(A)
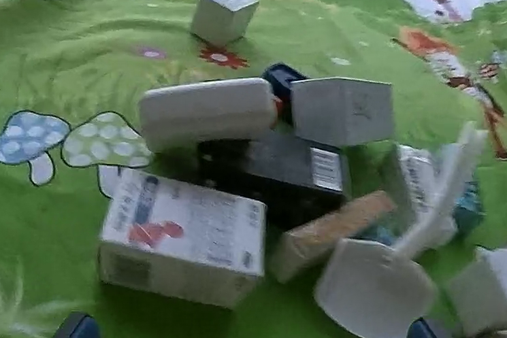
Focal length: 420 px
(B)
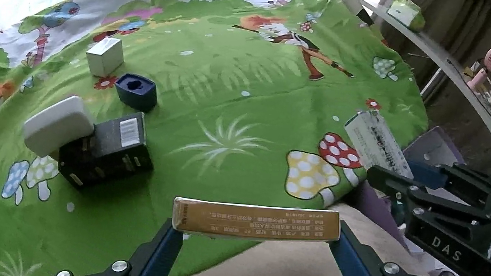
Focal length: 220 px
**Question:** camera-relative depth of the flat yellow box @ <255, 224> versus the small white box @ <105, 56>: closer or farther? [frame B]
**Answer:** closer

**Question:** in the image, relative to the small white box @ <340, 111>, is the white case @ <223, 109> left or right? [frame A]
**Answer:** left

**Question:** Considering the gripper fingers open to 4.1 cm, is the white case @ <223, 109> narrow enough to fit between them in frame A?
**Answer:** yes

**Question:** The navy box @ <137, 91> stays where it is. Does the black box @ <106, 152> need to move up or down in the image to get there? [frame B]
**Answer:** up

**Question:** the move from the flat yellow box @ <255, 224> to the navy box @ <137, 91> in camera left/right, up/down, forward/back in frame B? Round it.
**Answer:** 12 cm to the left, 10 cm up and 11 cm forward

